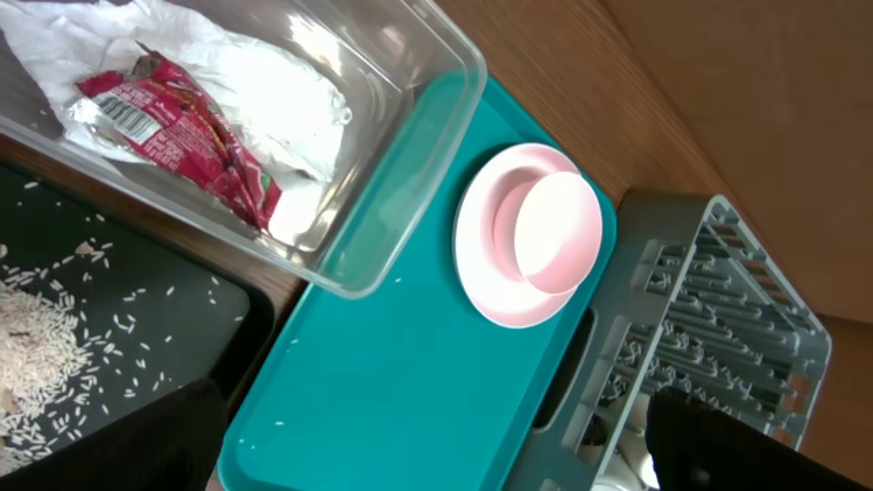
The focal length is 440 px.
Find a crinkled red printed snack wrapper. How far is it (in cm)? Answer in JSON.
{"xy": [161, 111], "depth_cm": 24.6}
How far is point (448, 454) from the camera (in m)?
0.45
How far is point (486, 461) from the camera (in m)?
0.48
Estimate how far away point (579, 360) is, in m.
0.50
